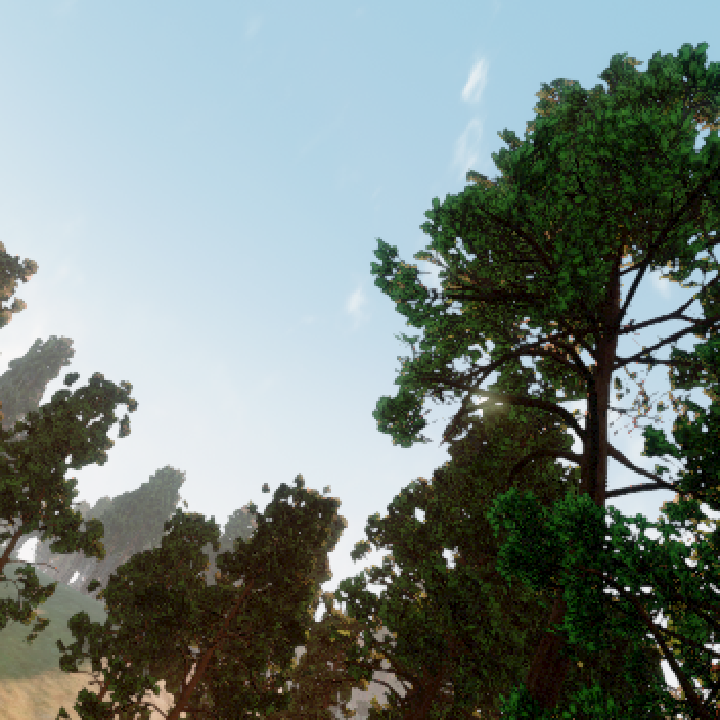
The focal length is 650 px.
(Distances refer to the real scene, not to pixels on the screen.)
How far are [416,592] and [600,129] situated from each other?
23.8 m

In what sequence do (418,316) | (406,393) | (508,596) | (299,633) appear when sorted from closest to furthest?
(418,316), (406,393), (299,633), (508,596)

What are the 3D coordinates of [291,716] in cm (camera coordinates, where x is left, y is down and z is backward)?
(473, 2448, -4250)

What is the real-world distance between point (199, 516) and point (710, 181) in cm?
3683

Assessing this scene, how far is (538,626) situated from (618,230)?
18913 millimetres

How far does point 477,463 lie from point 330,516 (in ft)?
29.0

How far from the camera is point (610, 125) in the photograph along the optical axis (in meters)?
25.8

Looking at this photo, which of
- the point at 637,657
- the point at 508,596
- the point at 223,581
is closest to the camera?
the point at 637,657

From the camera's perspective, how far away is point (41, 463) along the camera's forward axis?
43.7m

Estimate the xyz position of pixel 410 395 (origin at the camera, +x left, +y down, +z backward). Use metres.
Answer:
(-2.08, 1.70, -28.77)

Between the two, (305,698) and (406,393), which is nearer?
(406,393)

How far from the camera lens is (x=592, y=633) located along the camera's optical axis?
653 inches

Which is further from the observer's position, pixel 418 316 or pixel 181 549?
pixel 181 549

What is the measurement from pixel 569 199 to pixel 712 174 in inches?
326

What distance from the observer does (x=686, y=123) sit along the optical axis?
27471 millimetres

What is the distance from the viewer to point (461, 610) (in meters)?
29.6

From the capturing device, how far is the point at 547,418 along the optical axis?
128 ft

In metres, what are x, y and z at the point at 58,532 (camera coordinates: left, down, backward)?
(21.97, 12.67, -44.90)

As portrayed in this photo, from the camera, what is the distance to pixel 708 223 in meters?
29.5

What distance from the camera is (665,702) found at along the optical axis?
18.1 m

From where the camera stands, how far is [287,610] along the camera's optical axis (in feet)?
103

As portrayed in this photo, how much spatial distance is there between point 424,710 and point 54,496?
3189 centimetres
